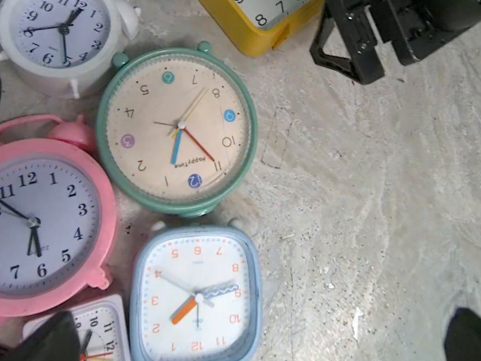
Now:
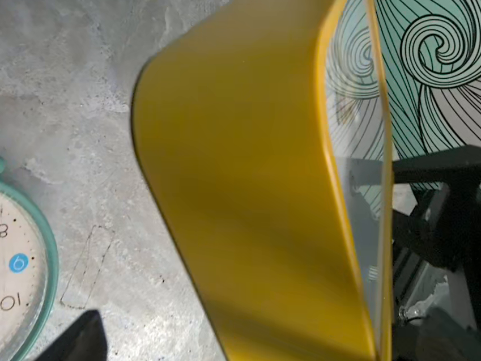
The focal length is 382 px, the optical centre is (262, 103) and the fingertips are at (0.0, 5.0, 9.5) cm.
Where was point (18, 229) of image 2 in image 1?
[226, 94]
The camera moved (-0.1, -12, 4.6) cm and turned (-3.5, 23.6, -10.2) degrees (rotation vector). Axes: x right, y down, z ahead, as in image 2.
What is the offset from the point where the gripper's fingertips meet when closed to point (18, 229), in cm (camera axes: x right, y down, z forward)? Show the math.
Match in image 1: (226, 94)
Lens distortion: small
With the camera's turn undone = (226, 94) rotated by (3.5, -23.6, 10.2) degrees = (56, 45)
Parallax in y = 45 - 229 = -184 px
Pixels from centre = 45 - 103 = -58 px
Depth = (focal length · move down - pixels from centre · move ahead) / parallax = (382 · (-12) - (-58) · 4.6) / (-184) = (-4584 - (-266.8)) / (-184) = -4317.2 / (-184) = 23.5 cm
Right of the camera ≈ -15.1 cm
Down from the camera ≈ 7.2 cm
From the fingertips = (right, down, depth) - fingertips = (-15.1, 7.2, 23.5) - (0.0, 5.0, 9.5) = (-15.1, 2.2, 14.0) cm
Would closing now pinch that exact spot? no
